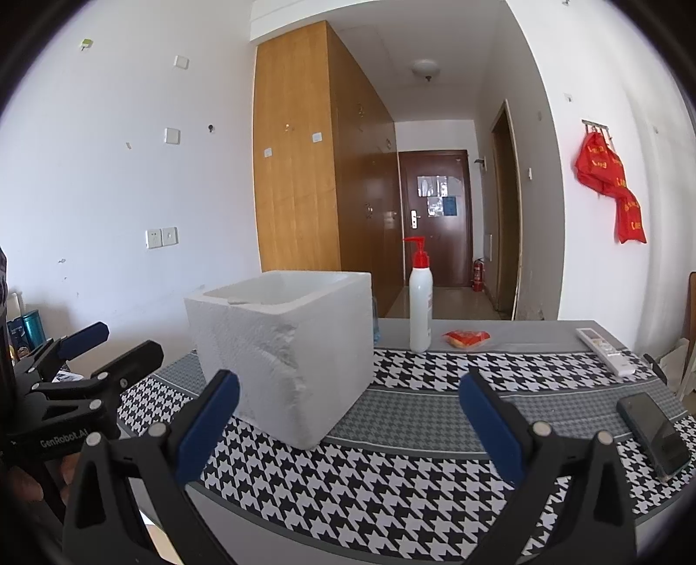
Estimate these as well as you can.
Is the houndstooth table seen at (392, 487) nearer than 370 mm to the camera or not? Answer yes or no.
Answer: yes
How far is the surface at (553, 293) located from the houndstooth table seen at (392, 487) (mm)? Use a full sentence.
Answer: The actual distance between the surface at (553, 293) and the houndstooth table seen at (392, 487) is close to 1493 mm.
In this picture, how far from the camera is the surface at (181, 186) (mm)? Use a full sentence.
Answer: The depth of the surface at (181, 186) is 1074 mm.
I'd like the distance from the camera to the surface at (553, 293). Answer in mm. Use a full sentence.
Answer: The photo places the surface at (553, 293) at a depth of 1174 mm.
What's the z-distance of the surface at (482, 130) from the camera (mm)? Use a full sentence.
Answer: The z-distance from the camera to the surface at (482, 130) is 2583 mm.
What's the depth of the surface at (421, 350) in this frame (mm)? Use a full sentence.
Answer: The surface at (421, 350) has a depth from the camera of 451 mm.
